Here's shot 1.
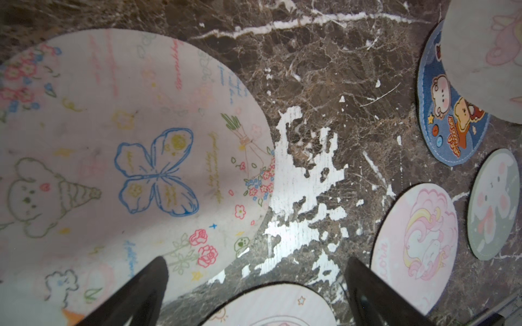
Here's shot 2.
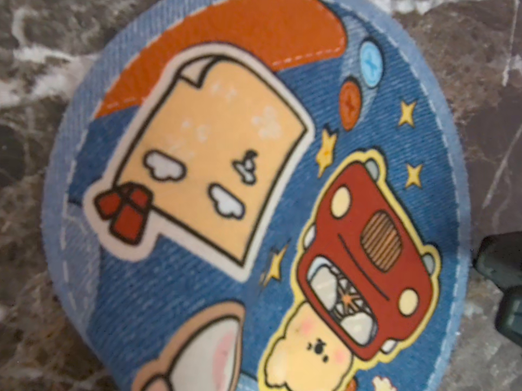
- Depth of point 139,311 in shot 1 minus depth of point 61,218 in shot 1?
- Approx. -3.1 cm.
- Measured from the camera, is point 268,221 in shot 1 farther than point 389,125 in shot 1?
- No.
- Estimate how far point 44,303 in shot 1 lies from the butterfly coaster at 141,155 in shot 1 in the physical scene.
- Approx. 9.6 cm.
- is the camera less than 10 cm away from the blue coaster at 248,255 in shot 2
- Yes.
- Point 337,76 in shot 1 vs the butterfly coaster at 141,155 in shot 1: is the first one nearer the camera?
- No.
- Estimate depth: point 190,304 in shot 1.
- Approx. 14.2 cm.
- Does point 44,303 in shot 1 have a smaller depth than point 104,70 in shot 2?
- No.
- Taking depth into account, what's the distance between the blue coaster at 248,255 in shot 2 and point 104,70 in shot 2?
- Approx. 5.4 cm.
